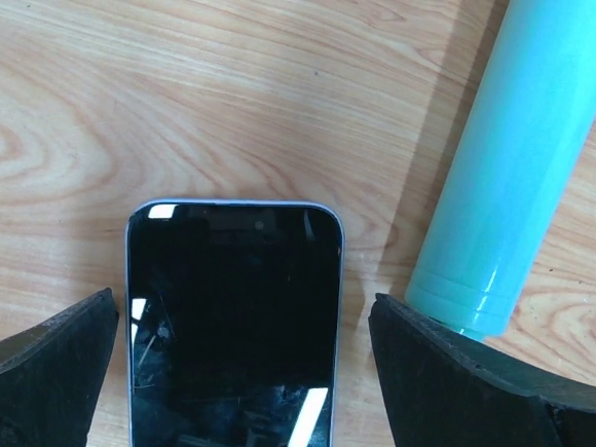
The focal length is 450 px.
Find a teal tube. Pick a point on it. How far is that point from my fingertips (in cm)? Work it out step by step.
Where the fingertips would meet: at (242, 303), depth ≈ 14.9 cm
Teal tube: at (563, 36), depth ≈ 12.2 cm
Ahead = object depth - fingertip depth = 12.2 - 14.9 = -2.7 cm
Right of the fingertips ≈ 8.9 cm
Down from the fingertips ≈ -7.7 cm
Distance = √(ahead² + right² + down²) = √((-2.7)² + 8.9² + (-7.7)²) = 12.1 cm
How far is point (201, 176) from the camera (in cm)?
15.0
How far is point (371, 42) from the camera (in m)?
0.148
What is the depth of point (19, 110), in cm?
14.3
